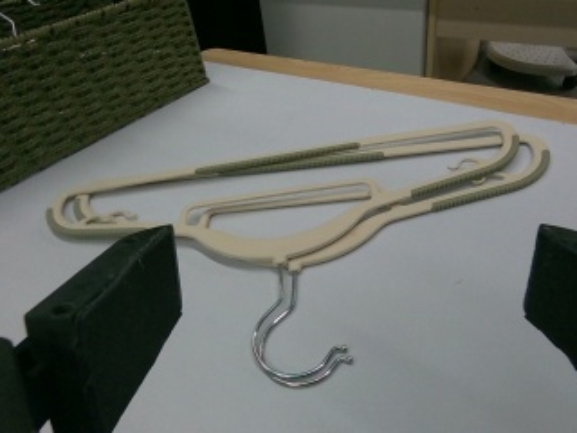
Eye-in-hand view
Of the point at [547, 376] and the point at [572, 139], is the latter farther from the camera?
yes

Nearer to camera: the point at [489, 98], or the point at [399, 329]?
the point at [399, 329]

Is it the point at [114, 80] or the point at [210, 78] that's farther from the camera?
the point at [210, 78]

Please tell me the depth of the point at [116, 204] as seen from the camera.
35.9cm

